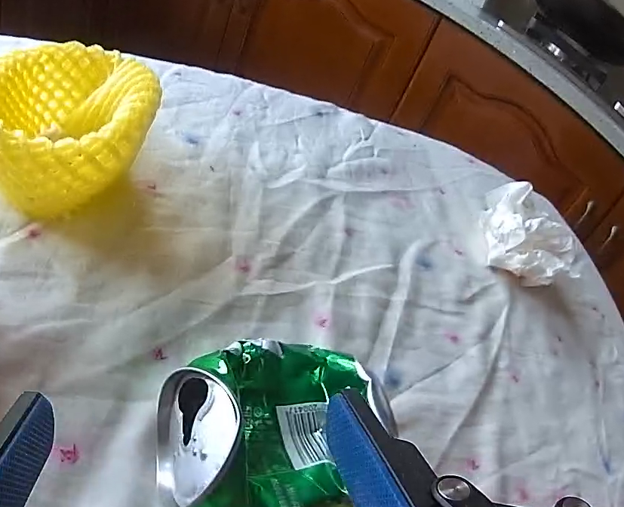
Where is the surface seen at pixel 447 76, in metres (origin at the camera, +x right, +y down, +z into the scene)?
(0.274, -0.331, 0.825)

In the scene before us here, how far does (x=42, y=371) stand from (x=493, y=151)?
2.825 feet

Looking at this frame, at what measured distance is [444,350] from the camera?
0.856ft

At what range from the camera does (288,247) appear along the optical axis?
0.261 meters

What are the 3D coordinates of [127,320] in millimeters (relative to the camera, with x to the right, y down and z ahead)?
(-78, 29, 187)

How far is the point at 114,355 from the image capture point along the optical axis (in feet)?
0.568

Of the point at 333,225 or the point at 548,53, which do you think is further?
the point at 548,53

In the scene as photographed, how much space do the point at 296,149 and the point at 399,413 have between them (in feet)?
0.663

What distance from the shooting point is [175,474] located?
138 mm

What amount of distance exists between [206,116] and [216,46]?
85.5 cm

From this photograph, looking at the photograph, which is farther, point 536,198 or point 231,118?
point 536,198

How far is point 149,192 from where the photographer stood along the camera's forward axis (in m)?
0.246

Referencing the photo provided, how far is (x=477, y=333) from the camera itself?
0.286 meters

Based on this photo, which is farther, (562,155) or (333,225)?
(562,155)

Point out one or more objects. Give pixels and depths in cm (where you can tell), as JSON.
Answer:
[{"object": "yellow foam net", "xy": [62, 124]}, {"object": "crumpled white tissue", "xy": [530, 237], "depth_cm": 32.5}, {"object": "crushed green can", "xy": [262, 437], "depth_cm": 13.4}]

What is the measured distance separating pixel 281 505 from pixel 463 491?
70 mm

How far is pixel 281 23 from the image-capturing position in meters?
0.953

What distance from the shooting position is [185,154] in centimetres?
28.3
